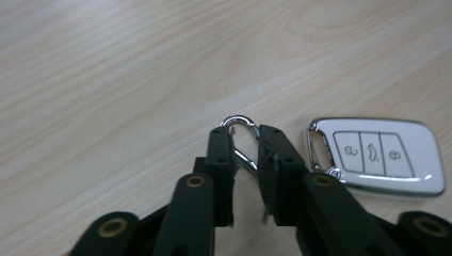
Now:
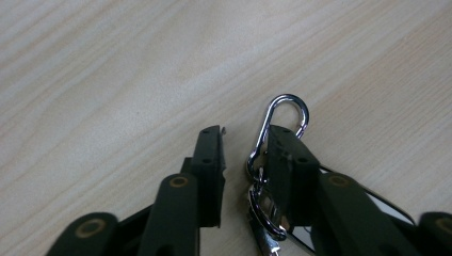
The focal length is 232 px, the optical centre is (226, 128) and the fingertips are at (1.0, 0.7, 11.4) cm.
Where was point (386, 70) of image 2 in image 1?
[386, 107]
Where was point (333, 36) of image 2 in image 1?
[337, 76]
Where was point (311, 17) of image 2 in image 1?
[318, 62]
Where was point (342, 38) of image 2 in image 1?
[345, 79]
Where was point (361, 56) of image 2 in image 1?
[363, 93]
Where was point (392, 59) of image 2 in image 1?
[391, 97]
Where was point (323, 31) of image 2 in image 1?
[328, 72]
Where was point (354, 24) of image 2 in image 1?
[355, 68]
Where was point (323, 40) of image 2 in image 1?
[329, 78]
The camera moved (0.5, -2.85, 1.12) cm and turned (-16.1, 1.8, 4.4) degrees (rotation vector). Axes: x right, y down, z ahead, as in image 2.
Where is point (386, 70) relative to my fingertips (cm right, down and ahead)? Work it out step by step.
Same point in image 1: (386, 107)
Lens distortion: small
Corrected for the turn = (386, 107) rotated by (16.1, -1.8, -4.4) degrees = (382, 26)
Disparity in y = 26 - 70 = -44 px
Pixels from centre = 26 - 128 = -102 px
Depth = (focal length * move down - pixels from centre * move ahead) / disparity = (232 * (-2.85) - (-102) * 1.12) / (-44) = (-661.2 - (-114.24)) / (-44) = -546.96 / (-44) = 12.4 cm
Right of the camera = (x - centre x) * depth / focal length = (386 - 226) * 12.4 / 232 = 8.6 cm
Down from the camera = (y - centre y) * depth / focal length = (70 - 128) * 12.4 / 232 = -3.1 cm
From the fingertips = (right, down, depth) - fingertips = (8.6, -3.1, 12.4) - (1.0, 0.7, 11.4) = (7.6, -3.8, 1.0) cm
Is that point where the fingertips would close? no
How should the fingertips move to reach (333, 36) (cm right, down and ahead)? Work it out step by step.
Same point in image 1: (337, 76)
Lens distortion: small
Corrected for the turn = (337, 76) rotated by (16.1, -1.8, -4.4) degrees = (333, -7)
Disparity in y = -7 - 36 = -43 px
Pixels from centre = -7 - 128 = -135 px
Depth = (focal length * move down - pixels from centre * move ahead) / disparity = (232 * (-2.85) - (-135) * 1.12) / (-43) = (-661.2 - (-151.2)) / (-43) = -510 / (-43) = 11.9 cm
Right of the camera = (x - centre x) * depth / focal length = (333 - 226) * 11.9 / 232 = 5.5 cm
Down from the camera = (y - centre y) * depth / focal length = (36 - 128) * 11.9 / 232 = -4.7 cm
From the fingertips = (right, down, depth) - fingertips = (5.5, -4.7, 11.9) - (1.0, 0.7, 11.4) = (4.5, -5.4, 0.5) cm
Is that point where the fingertips would close? no
